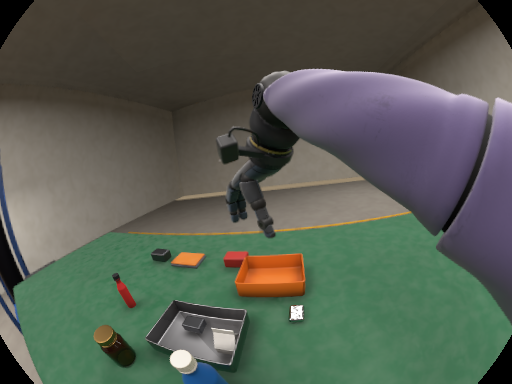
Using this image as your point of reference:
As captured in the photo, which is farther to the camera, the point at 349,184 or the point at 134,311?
the point at 349,184

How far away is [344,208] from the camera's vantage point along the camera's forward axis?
132.87 inches

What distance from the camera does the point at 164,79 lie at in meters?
4.140

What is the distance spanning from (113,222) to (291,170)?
6.628m

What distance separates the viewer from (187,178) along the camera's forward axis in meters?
7.839

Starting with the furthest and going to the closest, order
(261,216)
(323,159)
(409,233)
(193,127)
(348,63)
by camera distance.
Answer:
1. (193,127)
2. (323,159)
3. (348,63)
4. (409,233)
5. (261,216)

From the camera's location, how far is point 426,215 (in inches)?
1.83

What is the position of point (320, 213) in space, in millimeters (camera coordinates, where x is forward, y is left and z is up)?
(3361, -1292, -431)

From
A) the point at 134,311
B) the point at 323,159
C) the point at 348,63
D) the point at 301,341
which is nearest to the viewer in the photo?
the point at 301,341

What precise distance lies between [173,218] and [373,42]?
746.3 centimetres

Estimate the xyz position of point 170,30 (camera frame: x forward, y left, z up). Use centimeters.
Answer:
(216.7, 170.6, 322.2)

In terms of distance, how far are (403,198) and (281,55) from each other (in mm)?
5613

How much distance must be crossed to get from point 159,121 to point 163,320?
797.5cm

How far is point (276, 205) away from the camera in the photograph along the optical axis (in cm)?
440.6

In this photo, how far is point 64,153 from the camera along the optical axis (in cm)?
241.8

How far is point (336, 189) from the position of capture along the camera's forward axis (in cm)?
506.4

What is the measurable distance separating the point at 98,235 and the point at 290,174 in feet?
23.060

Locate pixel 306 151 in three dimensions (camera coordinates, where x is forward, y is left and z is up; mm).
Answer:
(6709, -2009, 1611)

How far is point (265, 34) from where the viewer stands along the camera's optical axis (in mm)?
2947

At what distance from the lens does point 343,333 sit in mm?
274

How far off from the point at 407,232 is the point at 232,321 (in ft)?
2.631

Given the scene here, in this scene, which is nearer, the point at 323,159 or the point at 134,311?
the point at 134,311

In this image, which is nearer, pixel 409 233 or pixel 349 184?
pixel 409 233
